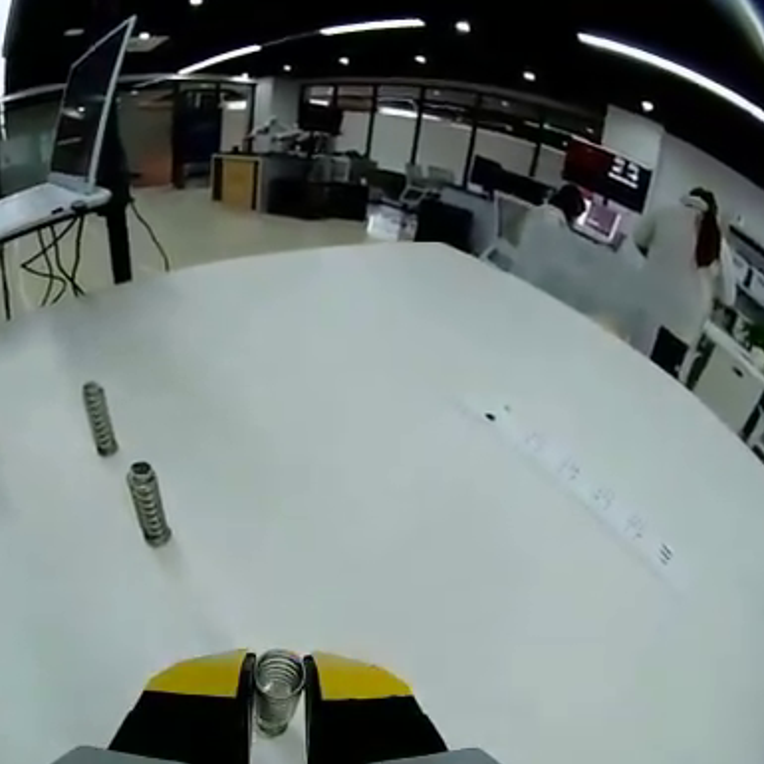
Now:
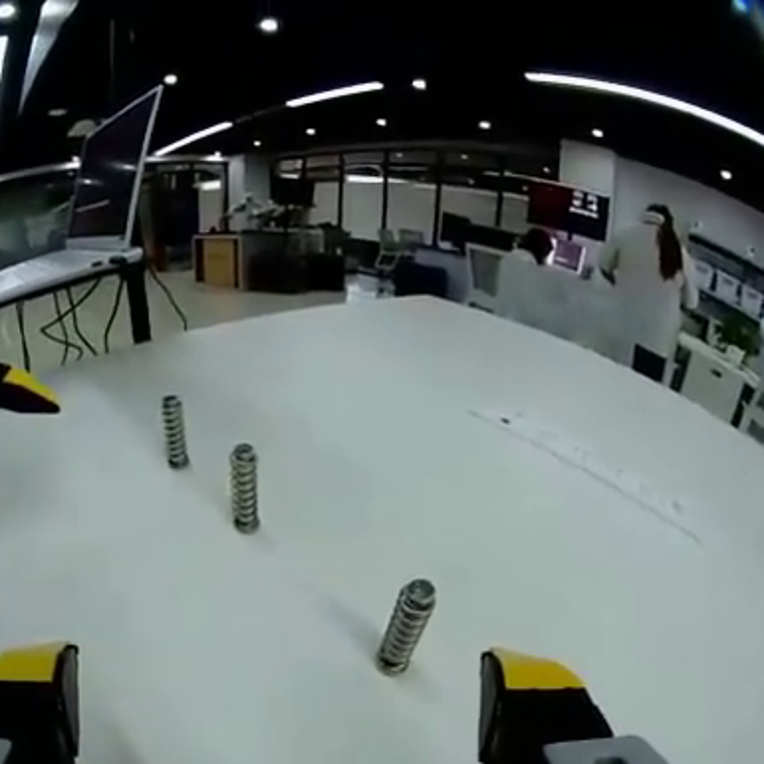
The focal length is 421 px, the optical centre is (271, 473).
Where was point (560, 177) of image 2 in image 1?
[603, 141]
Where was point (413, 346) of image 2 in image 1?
[408, 307]
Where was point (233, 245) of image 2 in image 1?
[253, 166]
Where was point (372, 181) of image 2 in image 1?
[405, 115]
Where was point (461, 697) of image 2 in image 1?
out of view
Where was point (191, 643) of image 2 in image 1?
[82, 668]
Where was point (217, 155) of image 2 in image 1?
[244, 76]
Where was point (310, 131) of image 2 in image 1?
[344, 61]
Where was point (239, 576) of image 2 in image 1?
[138, 598]
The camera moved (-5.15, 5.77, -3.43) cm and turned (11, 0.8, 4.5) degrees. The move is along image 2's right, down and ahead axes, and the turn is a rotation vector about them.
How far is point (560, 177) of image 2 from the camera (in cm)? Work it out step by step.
Match in image 1: (603, 141)
Lens distortion: too large to triangulate
Depth ≈ 338.8 cm
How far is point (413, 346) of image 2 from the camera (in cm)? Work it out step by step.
Match in image 1: (408, 307)
Lens distortion: too large to triangulate
Depth ≈ 60.8 cm
